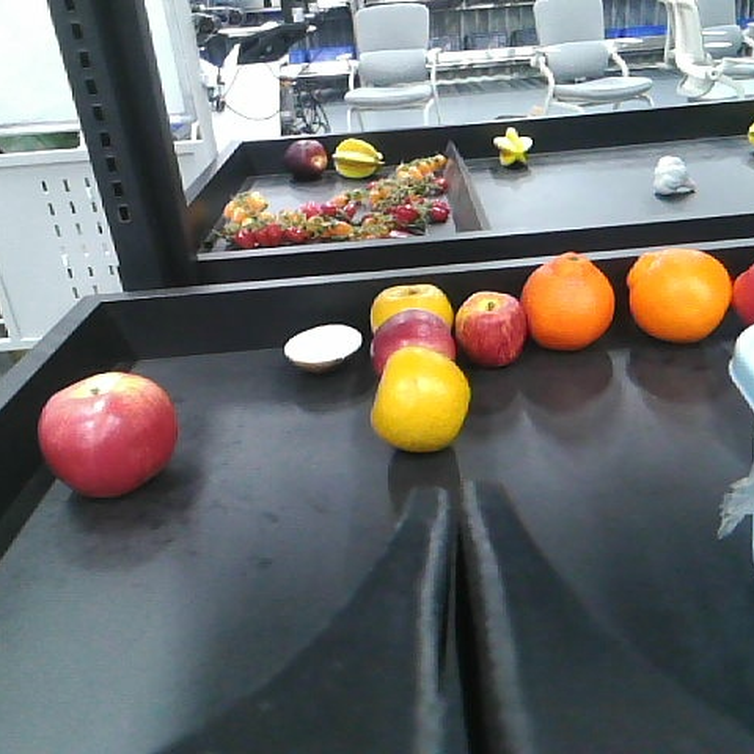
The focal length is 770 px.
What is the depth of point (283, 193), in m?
1.389
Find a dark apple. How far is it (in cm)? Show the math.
Location: (107, 431)
Opposite edges: (83, 380), (136, 487)
Size in pixels = √((136 - 83)² + (487 - 380)²) = 119 px
Real size ≈ 8.8 cm
Distance = focal length × real size / size in pixels = 770 × 8.8 / 119 = 56.9 cm
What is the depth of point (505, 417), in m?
0.662
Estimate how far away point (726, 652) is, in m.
0.421
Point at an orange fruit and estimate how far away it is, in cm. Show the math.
Location: (569, 299)
Opposite edges: (547, 262), (588, 345)
Size in pixels = √((588 - 547)² + (345 - 262)²) = 93 px
Real size ≈ 9.0 cm
Distance = focal length × real size / size in pixels = 770 × 9.0 / 93 = 74.5 cm
